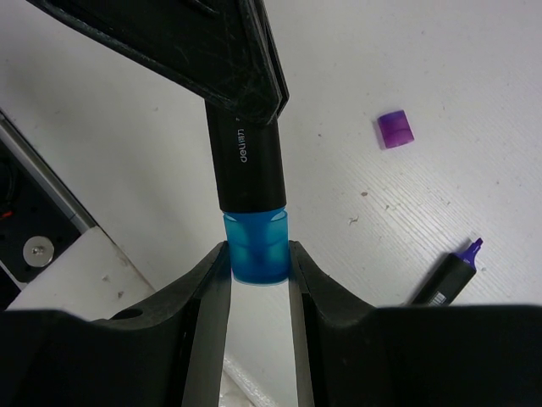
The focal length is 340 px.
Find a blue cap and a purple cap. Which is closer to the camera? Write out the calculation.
Blue cap: pixel (257, 235), depth ≈ 13.0 cm
Purple cap: pixel (394, 126), depth ≈ 30.7 cm
Comparison: 13.0 < 30.7
Answer: blue cap
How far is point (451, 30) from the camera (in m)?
0.329
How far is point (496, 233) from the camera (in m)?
0.309
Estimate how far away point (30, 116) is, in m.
0.334
